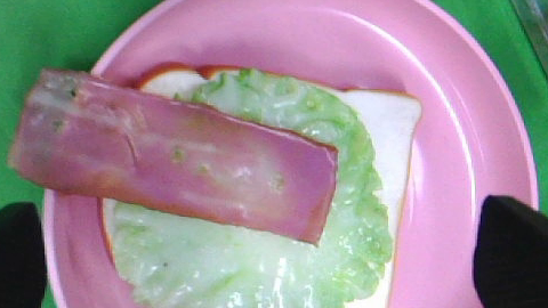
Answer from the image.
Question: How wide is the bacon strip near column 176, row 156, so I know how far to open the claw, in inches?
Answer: 1.7

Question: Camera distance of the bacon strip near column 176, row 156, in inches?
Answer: 8.6

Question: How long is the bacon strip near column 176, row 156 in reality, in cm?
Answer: 12.4

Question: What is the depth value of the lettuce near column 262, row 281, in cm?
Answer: 23.2

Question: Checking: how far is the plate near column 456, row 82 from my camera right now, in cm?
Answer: 26.1

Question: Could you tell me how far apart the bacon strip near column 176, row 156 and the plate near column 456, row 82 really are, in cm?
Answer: 13.3

